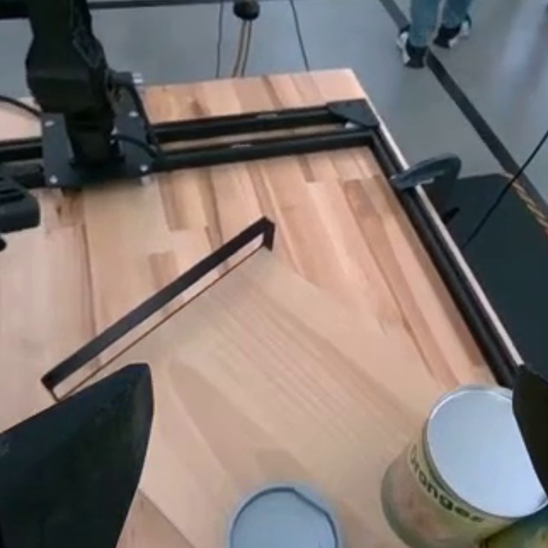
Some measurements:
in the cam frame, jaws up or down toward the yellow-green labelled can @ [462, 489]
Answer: Down from the camera's view.
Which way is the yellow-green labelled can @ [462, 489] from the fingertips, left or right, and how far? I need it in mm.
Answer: Should be 70 mm right.
